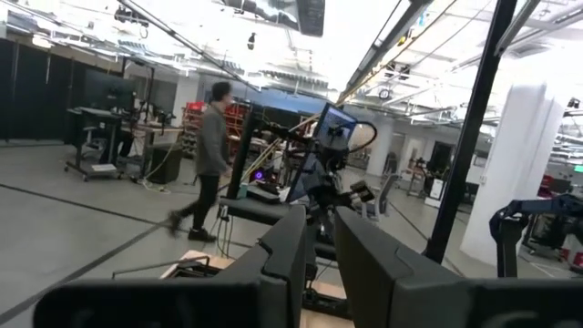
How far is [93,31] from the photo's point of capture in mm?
5050

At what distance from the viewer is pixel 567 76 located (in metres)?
3.305

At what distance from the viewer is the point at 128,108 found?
15.432 feet

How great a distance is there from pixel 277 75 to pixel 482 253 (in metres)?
4.152

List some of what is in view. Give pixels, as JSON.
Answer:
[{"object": "person", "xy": [209, 154]}]

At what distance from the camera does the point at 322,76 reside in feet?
17.025

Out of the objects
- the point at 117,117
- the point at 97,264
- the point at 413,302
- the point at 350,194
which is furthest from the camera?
the point at 117,117

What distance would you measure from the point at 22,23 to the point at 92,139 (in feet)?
7.241

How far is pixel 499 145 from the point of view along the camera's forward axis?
3.600m

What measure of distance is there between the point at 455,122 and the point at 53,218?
5.724 m

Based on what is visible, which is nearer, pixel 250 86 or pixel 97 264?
pixel 97 264

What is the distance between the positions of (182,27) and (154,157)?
2.336m

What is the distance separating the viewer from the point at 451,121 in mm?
5106

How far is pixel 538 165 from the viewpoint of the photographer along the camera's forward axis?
3.505m

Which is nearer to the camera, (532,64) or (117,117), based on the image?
(532,64)

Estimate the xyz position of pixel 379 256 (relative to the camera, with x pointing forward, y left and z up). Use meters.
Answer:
(0.067, -0.019, -0.020)

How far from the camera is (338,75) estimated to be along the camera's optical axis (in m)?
5.168

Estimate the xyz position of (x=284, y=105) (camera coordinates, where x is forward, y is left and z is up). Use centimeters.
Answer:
(537.2, 17.2, 113.2)
